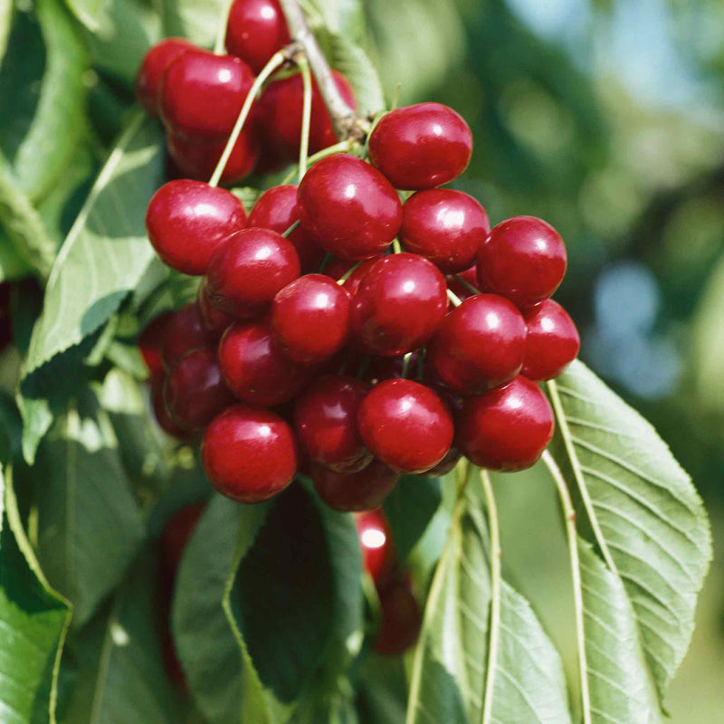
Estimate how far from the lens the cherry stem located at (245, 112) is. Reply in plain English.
Around 30.6 cm.
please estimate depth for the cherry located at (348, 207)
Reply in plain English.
Somewhere near 26.7 cm.
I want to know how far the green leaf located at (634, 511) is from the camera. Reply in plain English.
It's 31.2 cm away.
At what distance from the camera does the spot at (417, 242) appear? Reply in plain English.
Somewhere near 27.6 cm.
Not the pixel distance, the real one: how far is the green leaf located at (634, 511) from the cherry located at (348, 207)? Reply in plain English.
approx 9.9 cm
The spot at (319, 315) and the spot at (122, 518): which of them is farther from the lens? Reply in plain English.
The farther one is the spot at (122, 518).
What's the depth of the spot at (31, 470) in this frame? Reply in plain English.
I'd say 36.3 cm.
